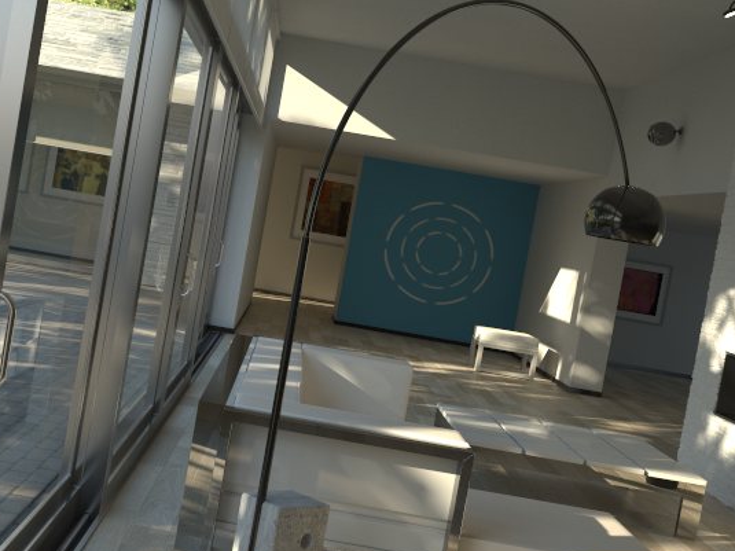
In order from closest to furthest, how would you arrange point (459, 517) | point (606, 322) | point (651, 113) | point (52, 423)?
point (459, 517) → point (52, 423) → point (651, 113) → point (606, 322)

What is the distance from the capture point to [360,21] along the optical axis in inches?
421

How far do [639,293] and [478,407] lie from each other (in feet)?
25.1

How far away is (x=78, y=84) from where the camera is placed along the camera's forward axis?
11.4 feet

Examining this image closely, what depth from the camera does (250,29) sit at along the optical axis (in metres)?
8.05

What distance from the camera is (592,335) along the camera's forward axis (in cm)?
1243

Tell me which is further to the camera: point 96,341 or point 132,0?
point 96,341

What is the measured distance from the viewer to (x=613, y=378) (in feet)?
49.2

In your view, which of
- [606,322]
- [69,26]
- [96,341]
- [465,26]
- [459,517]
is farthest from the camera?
[606,322]

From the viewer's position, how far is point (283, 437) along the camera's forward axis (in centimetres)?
378

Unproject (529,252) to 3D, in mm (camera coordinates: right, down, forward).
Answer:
(2051, -298, 15747)

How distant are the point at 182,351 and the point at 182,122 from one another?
2567 mm

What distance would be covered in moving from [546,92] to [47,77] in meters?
9.69

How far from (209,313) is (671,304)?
24.6ft

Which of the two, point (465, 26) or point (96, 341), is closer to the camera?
point (96, 341)

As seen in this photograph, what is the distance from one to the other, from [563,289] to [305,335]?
2851mm

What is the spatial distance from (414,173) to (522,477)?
8.91m

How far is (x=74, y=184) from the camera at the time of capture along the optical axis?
12.0 feet

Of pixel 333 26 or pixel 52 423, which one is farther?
pixel 333 26

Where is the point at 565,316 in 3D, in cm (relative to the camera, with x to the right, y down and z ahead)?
(209, 44, 1316)

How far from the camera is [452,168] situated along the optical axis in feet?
50.1

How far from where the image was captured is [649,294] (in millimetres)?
17027

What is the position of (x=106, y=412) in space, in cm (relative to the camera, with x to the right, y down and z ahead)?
(-99, 52, 456)
